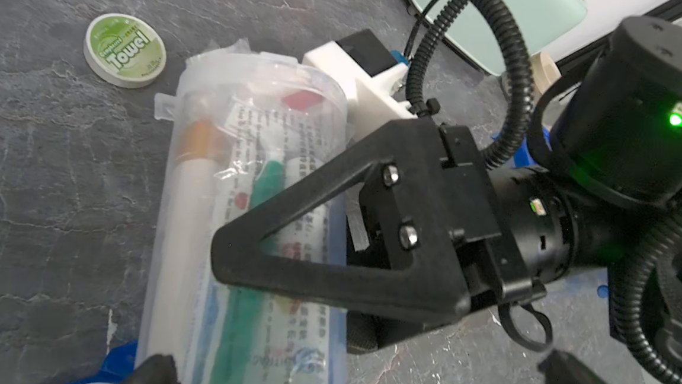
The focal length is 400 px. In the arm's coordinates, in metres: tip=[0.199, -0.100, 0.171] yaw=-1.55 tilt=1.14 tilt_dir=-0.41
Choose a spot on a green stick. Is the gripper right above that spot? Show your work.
Green stick: pixel (242, 297)
Where the gripper would land: (270, 365)
Offset right in the image ≈ -0.011 m
Offset up in the image ≈ 0.018 m
Image right, in the arm's axes = (cos(yaw), sin(yaw)) = (cos(-1.55), sin(-1.55)) = (0.021, -1.000)
Image up, in the arm's axes = (-sin(yaw), cos(yaw)) = (1.000, 0.021)
Move = offset right × image right + offset up × image up = -0.011 × (0.021, -1.000) + 0.018 × (1.000, 0.021) = (0.018, 0.011) m
Target = tip + move = (0.199, -0.100) + (0.018, 0.011) = (0.217, -0.089) m
Length of the move = √(0.018² + 0.011²) = 0.021 m
Lined up (within 0.02 m)? 0.021 ≥ 0.02, so no
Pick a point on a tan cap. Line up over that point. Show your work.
Tan cap: pixel (198, 140)
Where the gripper would land: (270, 365)
Offset right in the image ≈ -0.026 m
Offset up in the image ≈ 0.073 m
Image right, in the arm's axes = (cos(yaw), sin(yaw)) = (cos(-1.55), sin(-1.55)) = (0.021, -1.000)
Image up, in the arm's axes = (-sin(yaw), cos(yaw)) = (1.000, 0.021)
Move = offset right × image right + offset up × image up = -0.026 × (0.021, -1.000) + 0.073 × (1.000, 0.021) = (0.072, 0.028) m
Target = tip + move = (0.199, -0.100) + (0.072, 0.028) = (0.271, -0.072) m
Length of the move = √(0.072² + 0.028²) = 0.077 m
Lined up to begin with (within 0.02 m)? 0.077 ≥ 0.02, so no
